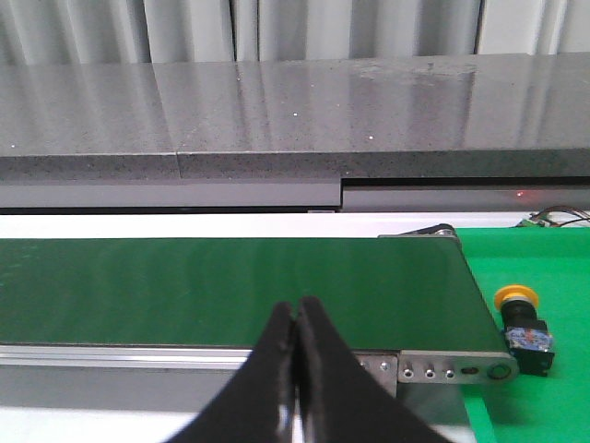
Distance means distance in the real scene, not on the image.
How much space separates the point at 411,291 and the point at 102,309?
25.4 centimetres

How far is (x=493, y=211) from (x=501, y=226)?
0.042 meters

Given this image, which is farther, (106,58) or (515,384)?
(106,58)

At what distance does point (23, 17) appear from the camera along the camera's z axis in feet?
3.878

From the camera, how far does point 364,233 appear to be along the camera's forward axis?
59.2cm

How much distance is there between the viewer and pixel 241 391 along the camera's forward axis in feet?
0.243

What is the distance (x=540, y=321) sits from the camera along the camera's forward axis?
390 mm

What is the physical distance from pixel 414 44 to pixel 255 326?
1017 millimetres

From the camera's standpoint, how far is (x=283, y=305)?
10.9cm

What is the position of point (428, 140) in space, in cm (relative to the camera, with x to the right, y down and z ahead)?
(18.2, -9.4, 61.0)

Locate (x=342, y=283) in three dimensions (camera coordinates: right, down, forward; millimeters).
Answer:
(43, 63, 389)

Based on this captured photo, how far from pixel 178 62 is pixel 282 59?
0.934 ft

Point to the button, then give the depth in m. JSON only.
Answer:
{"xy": [522, 326], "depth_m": 0.387}

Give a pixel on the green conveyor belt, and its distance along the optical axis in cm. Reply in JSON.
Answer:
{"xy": [230, 287], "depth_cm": 39.2}

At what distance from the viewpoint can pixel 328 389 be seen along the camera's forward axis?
0.074 m

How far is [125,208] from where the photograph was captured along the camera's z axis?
666mm

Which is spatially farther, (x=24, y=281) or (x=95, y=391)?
(x=24, y=281)

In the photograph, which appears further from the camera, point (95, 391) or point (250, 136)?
point (250, 136)

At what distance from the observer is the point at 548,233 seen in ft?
1.688
